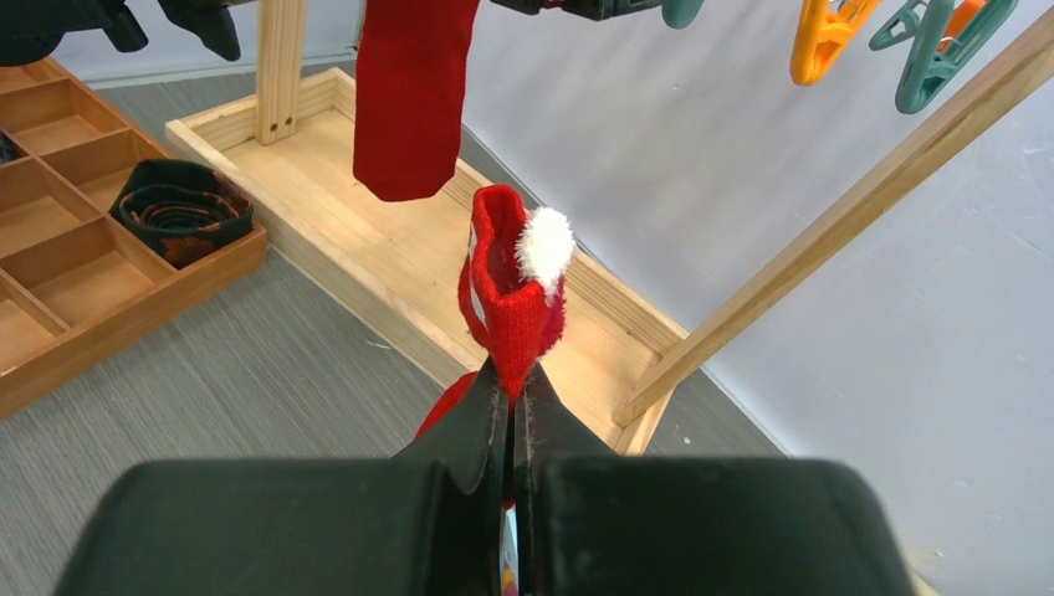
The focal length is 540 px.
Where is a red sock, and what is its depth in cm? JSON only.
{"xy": [415, 30], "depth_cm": 32.5}
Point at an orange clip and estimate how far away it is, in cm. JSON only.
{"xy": [828, 27], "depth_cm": 21.8}
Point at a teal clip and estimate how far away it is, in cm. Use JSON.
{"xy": [942, 52], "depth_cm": 24.9}
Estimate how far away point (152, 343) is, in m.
0.451
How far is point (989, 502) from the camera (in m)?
0.553
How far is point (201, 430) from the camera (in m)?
0.428
